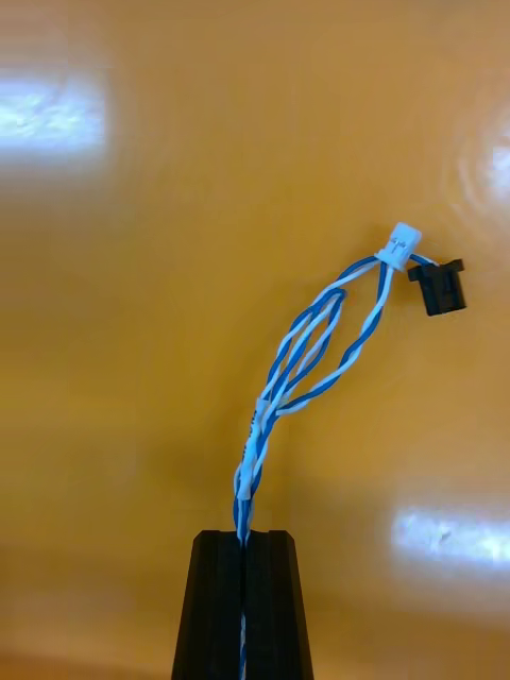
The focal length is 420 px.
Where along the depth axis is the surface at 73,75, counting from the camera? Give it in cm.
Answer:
9.3cm
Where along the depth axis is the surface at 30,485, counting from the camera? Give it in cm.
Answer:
12.9cm
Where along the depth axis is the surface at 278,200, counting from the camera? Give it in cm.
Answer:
9.6cm
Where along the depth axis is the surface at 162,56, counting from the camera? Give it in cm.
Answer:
9.0cm
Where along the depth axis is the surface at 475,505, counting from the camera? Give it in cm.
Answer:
11.4cm
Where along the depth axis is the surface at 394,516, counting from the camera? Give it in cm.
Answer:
11.7cm
